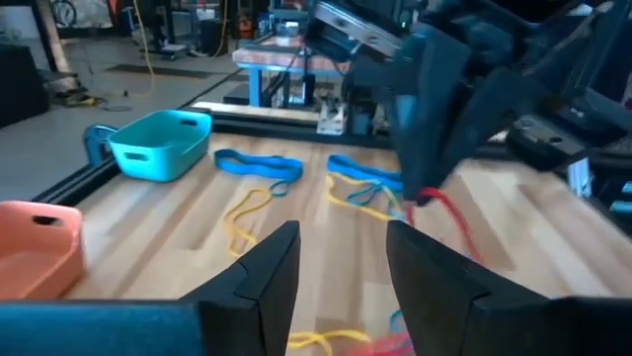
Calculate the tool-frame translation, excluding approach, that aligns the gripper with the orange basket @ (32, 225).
Left: 290 mm and down: 92 mm.

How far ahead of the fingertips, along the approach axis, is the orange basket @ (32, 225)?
178 mm.

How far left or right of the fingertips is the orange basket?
Left: 290 mm.

